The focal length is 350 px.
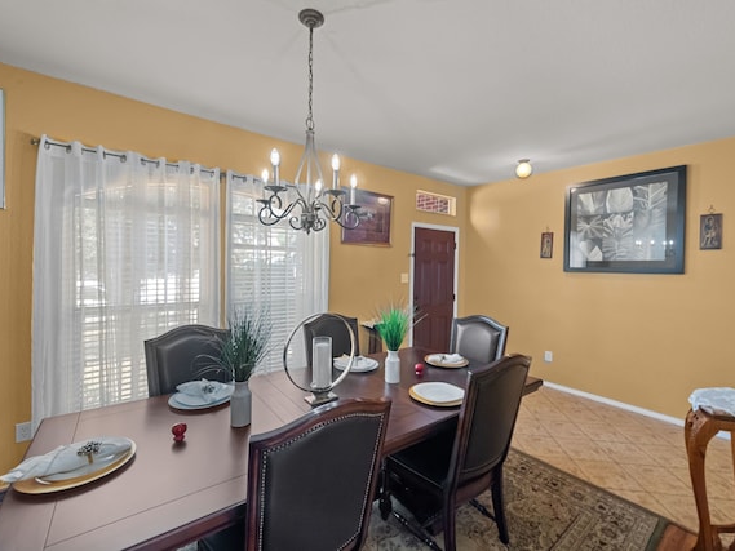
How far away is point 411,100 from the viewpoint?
2406 millimetres

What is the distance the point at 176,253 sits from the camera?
102 inches

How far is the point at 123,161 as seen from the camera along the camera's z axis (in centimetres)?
241

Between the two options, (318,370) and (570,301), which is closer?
(318,370)

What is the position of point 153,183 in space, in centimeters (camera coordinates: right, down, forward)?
(-152, -65, 251)

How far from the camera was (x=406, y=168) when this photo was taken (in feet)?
13.3

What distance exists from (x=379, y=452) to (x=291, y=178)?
2.71 m

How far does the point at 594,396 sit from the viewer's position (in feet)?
11.9

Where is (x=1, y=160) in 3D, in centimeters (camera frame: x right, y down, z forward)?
(-213, -67, 208)

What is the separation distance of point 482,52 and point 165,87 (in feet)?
6.54

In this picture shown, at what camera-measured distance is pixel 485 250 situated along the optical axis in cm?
466

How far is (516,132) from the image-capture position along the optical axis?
2897 mm

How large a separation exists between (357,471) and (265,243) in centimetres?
231

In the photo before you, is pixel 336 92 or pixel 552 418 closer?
pixel 336 92

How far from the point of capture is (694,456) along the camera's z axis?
153cm

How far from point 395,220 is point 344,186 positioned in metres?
0.80

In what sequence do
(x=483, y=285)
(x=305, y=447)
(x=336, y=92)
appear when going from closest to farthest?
(x=305, y=447)
(x=336, y=92)
(x=483, y=285)

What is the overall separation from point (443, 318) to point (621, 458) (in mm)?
2450

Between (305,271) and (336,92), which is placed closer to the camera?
(336,92)

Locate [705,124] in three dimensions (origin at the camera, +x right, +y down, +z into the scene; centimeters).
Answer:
(261, -117, 263)

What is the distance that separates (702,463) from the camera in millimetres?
1505

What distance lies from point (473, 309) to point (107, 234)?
4099 mm

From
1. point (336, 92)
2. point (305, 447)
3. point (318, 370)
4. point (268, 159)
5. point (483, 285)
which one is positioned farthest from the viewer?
point (483, 285)
